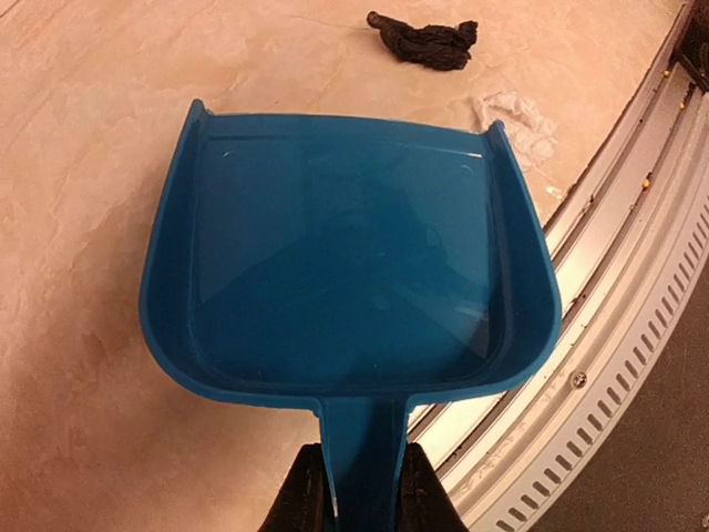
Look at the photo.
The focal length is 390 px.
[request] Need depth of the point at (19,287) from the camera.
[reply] 18.4 centimetres
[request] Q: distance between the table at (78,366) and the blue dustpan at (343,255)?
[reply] 18.2 centimetres
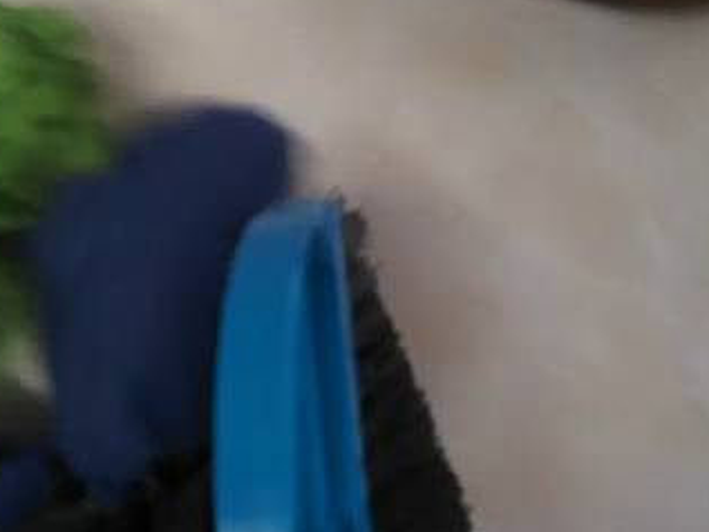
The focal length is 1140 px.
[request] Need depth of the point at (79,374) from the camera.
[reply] 13.7 centimetres
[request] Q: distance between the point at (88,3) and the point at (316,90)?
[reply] 3.9 centimetres
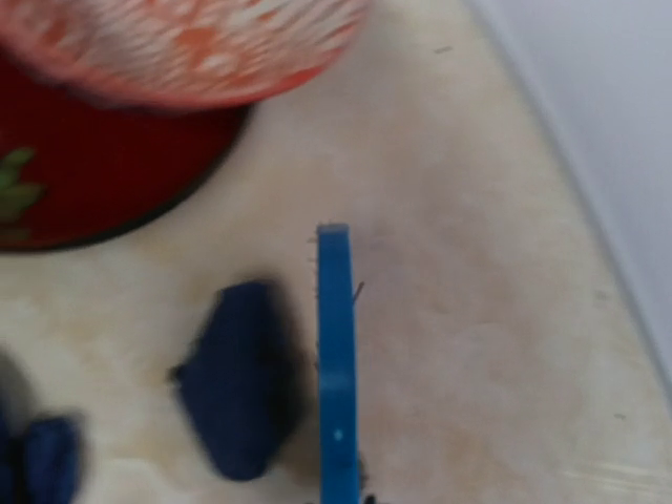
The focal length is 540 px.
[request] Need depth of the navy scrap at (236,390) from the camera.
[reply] 15.3 centimetres
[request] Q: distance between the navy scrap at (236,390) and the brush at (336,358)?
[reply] 5.5 centimetres
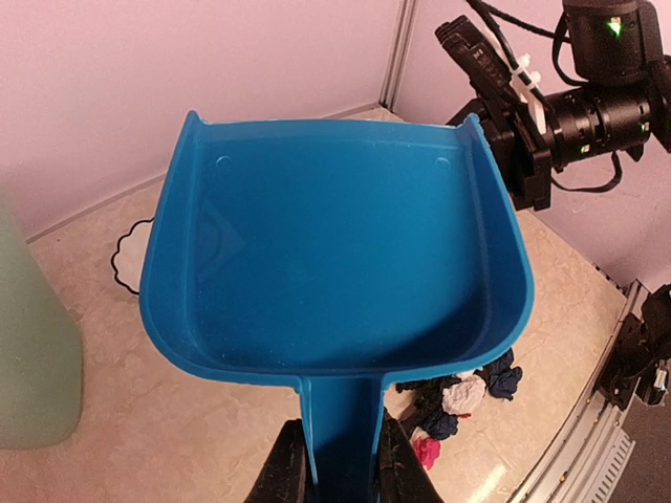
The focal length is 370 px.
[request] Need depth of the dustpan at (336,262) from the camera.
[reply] 12.1 centimetres
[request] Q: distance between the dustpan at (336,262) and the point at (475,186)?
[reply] 6.2 centimetres
